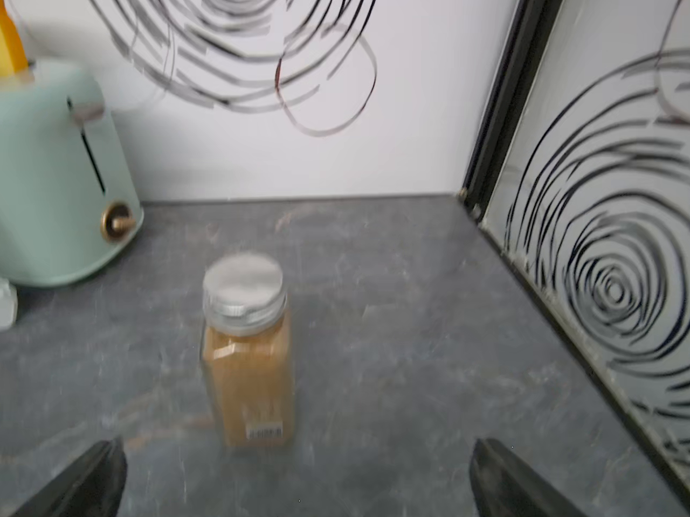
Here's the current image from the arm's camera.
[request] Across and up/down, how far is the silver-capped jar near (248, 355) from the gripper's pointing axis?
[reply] left by 1.0in, down by 1.5in
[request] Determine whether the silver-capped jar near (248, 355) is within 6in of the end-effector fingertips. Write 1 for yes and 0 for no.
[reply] 1
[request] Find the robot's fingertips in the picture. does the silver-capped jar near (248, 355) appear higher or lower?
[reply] higher
